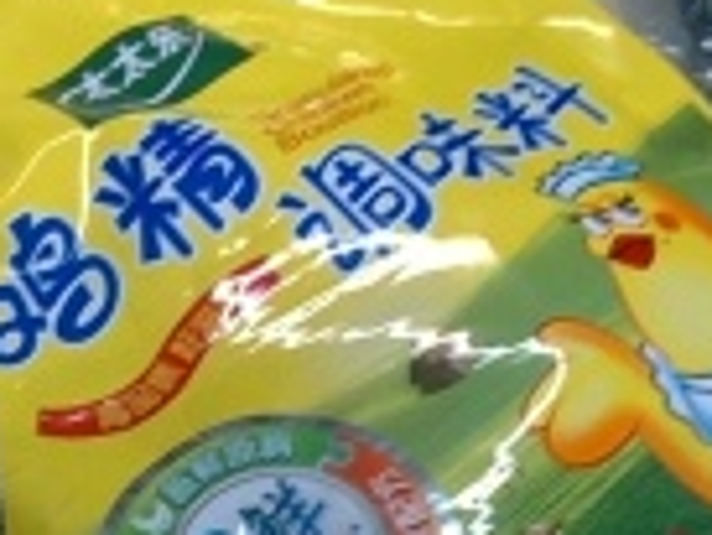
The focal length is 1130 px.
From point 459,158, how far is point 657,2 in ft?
0.24

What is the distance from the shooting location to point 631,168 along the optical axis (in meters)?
0.18

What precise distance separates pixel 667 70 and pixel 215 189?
0.281 ft

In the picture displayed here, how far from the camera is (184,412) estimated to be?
146 millimetres

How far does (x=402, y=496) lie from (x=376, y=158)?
0.06 m

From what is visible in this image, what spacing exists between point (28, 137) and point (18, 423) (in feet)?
0.16

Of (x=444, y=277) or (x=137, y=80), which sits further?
(x=137, y=80)

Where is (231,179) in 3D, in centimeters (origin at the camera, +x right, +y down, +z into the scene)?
(-1.8, -1.3, 16.7)

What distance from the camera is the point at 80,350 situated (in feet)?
0.50

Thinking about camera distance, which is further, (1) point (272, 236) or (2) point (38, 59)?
(2) point (38, 59)

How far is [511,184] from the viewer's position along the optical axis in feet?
0.56

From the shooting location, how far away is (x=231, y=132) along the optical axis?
0.17 m

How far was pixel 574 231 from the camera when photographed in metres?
0.16

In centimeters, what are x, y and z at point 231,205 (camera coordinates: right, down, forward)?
(-1.8, -0.9, 16.5)

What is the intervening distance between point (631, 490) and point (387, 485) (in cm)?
3.0

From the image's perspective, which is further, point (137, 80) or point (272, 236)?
point (137, 80)

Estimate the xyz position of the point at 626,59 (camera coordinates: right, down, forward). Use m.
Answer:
(0.047, -0.036, 0.201)

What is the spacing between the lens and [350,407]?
146 mm

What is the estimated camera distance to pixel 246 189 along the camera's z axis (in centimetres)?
16.6

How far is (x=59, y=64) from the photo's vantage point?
0.19 metres

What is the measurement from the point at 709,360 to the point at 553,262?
2.5 centimetres
